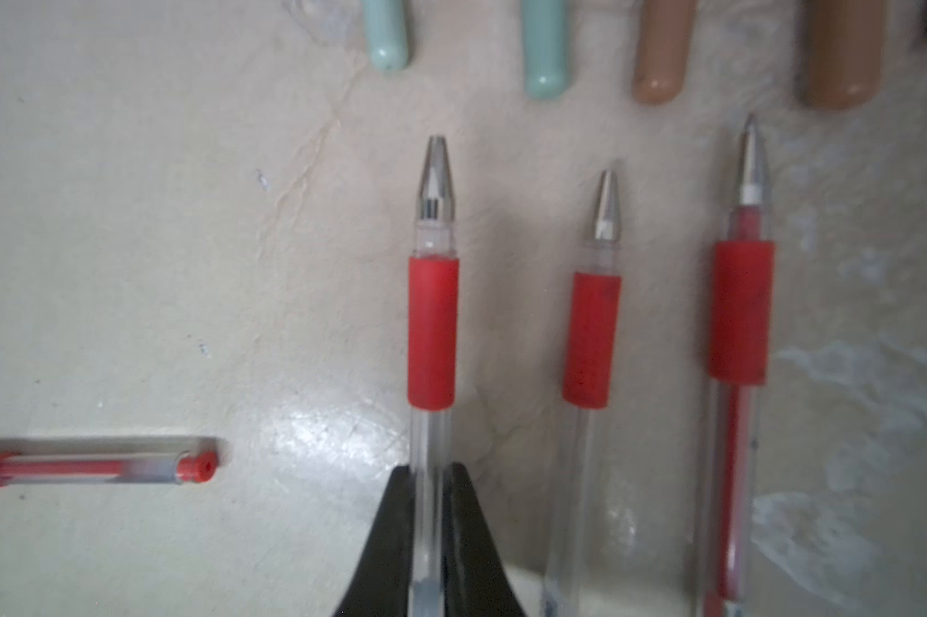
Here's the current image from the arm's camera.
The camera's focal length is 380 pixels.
Fingertips to the uncapped red pen seen at <432, 331>: how far? Give it in centimetres. 4.5 cm.
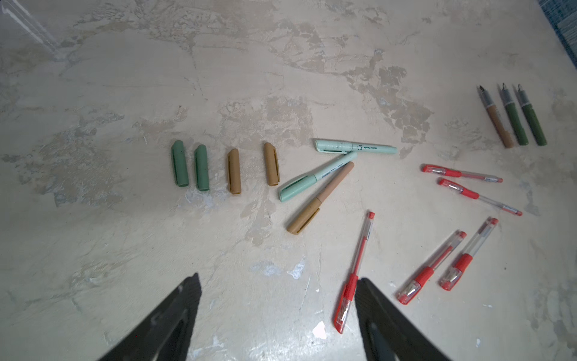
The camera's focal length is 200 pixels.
Fingertips to the capped brown pen seen at <319, 197>: how far? Give it in centimetres. 19.6 cm.
